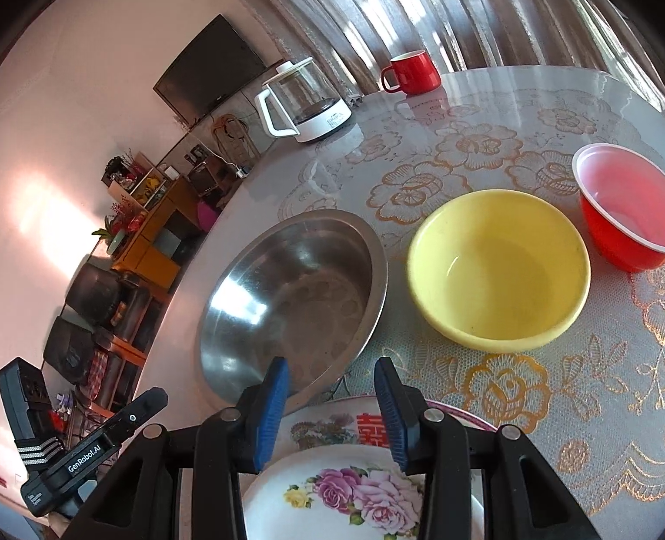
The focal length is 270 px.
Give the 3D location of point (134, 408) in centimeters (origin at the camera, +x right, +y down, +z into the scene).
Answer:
(-14.8, 9.9, 13.8)

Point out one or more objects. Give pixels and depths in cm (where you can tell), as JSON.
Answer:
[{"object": "yellow bowl", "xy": [498, 272], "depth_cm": 16.1}, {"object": "bigger plate", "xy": [323, 432], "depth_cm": 12.2}, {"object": "red bowl", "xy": [629, 215]}, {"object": "flower plate", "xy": [349, 501], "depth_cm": 10.5}, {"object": "steel bowl", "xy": [293, 302], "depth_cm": 23.9}]

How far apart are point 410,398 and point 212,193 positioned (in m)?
2.625

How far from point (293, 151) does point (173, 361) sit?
46.7 cm

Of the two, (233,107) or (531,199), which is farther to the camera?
(233,107)

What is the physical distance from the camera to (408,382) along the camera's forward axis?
15.5 cm

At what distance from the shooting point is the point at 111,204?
2087 mm

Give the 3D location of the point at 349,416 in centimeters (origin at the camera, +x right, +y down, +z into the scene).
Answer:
(0.8, 7.3, 11.9)

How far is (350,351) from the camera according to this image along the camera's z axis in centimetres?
13.0

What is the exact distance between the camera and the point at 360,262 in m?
0.192

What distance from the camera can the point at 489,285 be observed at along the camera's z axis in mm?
159

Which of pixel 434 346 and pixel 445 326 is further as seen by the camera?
pixel 434 346

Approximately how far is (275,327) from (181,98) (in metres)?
2.402

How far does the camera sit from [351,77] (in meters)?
1.384

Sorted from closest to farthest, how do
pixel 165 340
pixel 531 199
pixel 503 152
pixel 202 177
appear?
1. pixel 531 199
2. pixel 503 152
3. pixel 165 340
4. pixel 202 177

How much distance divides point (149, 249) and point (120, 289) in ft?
1.672

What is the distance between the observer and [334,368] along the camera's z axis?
0.422ft

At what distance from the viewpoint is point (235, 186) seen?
6.720ft
